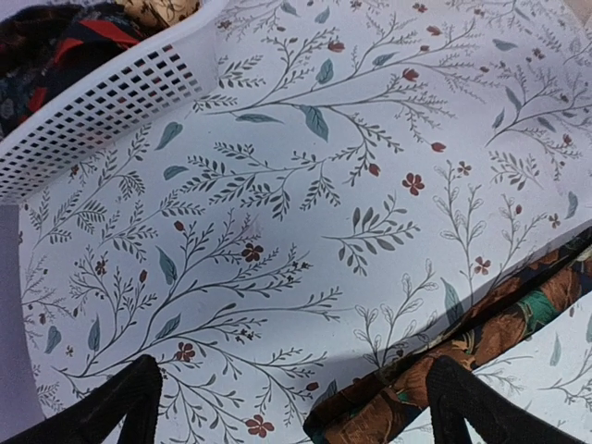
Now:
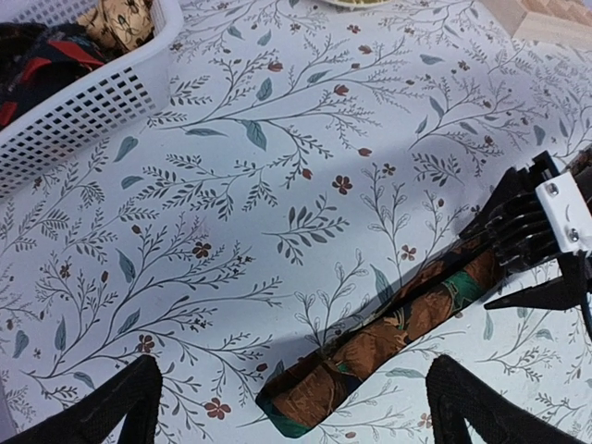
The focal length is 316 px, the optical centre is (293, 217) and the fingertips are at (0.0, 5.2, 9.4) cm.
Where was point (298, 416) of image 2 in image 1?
out of view
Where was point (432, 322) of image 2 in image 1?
[502, 346]
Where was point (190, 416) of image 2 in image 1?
[229, 431]
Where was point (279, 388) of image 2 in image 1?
[331, 412]
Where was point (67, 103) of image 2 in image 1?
[100, 86]
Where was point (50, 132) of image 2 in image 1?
[83, 119]
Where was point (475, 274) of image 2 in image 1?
[552, 294]
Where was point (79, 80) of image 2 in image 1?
[111, 61]
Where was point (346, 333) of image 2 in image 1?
[409, 356]
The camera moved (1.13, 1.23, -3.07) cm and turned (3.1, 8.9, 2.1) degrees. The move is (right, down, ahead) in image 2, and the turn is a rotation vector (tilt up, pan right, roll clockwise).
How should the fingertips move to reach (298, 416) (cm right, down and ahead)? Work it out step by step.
In image 1: out of view, so can't triangulate
Depth ≈ 16.6 cm
Right of the camera ≈ 0.3 cm
Down from the camera ≈ 12.1 cm
From the fingertips = (right, down, depth) - fingertips = (0.3, 12.1, 16.6) - (0.0, 5.2, 9.4) = (0.3, 6.9, 7.2) cm
Would closing now pinch that exact spot? no
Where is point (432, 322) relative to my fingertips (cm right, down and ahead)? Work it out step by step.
In image 1: (502, 346)
Lens distortion: too large to triangulate
Depth ≈ 21.3 cm
Right of the camera ≈ 10.5 cm
Down from the camera ≈ 7.9 cm
From the fingertips = (right, down, depth) - fingertips = (10.5, 7.9, 21.3) - (0.0, 5.2, 9.4) = (10.5, 2.7, 11.9) cm
Would closing now pinch that exact spot? no
